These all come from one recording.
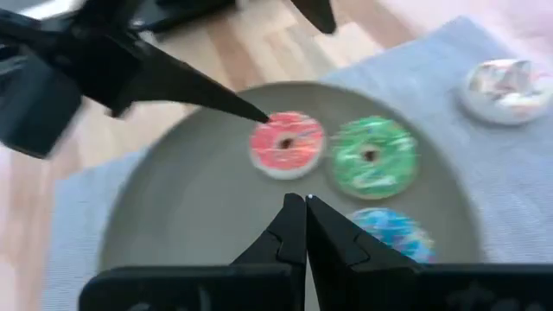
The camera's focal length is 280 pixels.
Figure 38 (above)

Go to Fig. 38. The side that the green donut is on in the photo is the right.
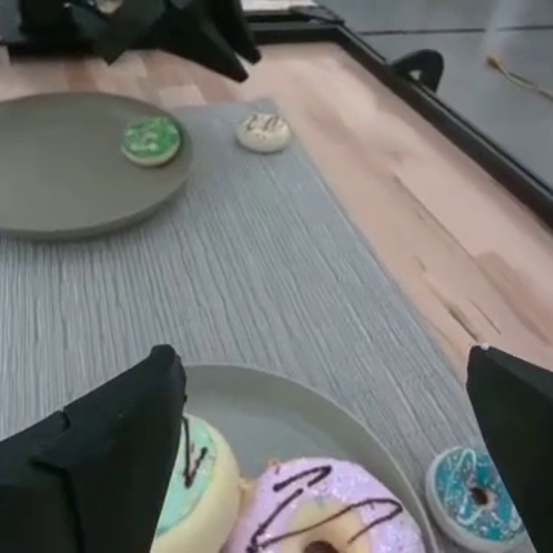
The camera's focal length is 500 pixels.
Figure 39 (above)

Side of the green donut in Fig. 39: left.
